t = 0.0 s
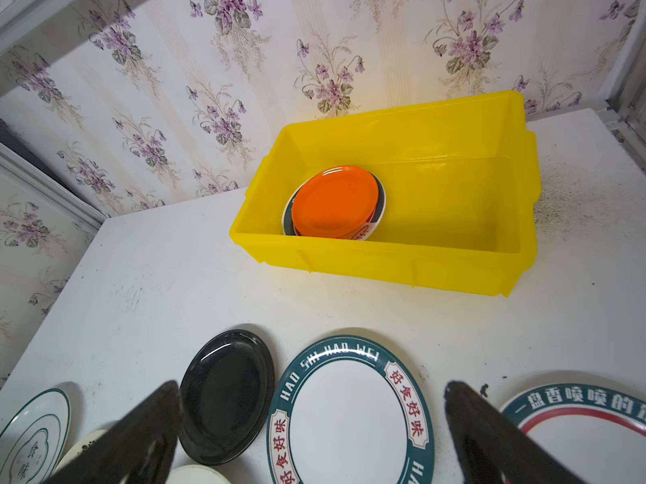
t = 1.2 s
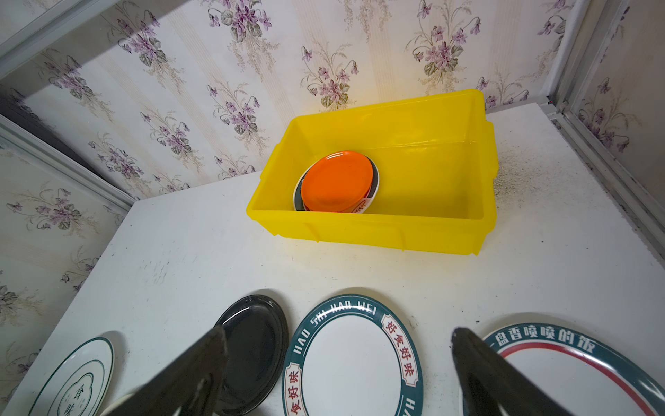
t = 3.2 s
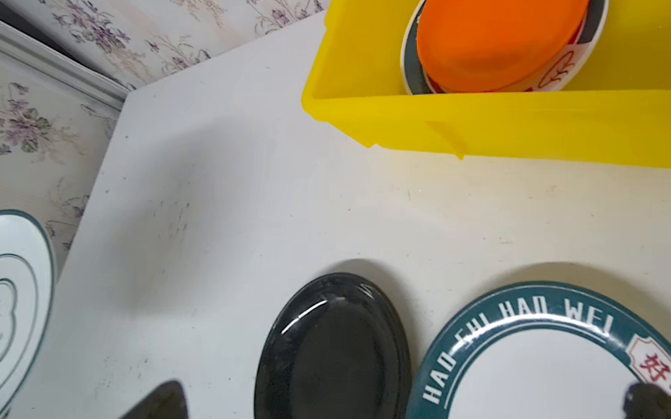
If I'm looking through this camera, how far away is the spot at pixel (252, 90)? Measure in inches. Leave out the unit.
23.6

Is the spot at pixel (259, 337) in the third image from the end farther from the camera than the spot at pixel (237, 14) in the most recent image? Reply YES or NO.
NO.

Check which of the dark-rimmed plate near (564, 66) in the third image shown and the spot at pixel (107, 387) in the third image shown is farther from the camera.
spot at pixel (107, 387) in the third image shown

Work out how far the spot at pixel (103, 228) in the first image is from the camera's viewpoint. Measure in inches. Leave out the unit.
29.3

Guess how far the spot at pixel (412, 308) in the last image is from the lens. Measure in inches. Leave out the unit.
13.8

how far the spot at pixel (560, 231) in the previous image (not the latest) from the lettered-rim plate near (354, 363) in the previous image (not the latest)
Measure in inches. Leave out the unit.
12.6

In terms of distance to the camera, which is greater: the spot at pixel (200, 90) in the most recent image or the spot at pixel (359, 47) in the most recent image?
spot at pixel (200, 90) in the most recent image

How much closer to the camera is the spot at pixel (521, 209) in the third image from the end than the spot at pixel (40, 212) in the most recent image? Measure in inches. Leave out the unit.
21.6

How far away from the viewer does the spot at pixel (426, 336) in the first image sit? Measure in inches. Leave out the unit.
12.9

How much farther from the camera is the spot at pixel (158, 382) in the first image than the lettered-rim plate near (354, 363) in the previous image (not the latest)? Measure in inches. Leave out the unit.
4.4

